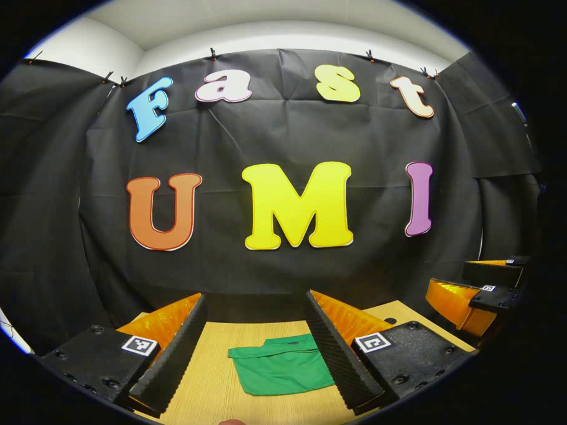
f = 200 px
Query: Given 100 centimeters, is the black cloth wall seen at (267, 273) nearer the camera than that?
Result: yes
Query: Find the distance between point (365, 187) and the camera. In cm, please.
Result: 57.6 centimeters
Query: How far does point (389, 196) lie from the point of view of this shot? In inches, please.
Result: 22.4 inches
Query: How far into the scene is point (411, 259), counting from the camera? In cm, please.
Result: 64.2 centimeters
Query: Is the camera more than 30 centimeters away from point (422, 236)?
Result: yes
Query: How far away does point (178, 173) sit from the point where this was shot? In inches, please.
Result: 20.5 inches
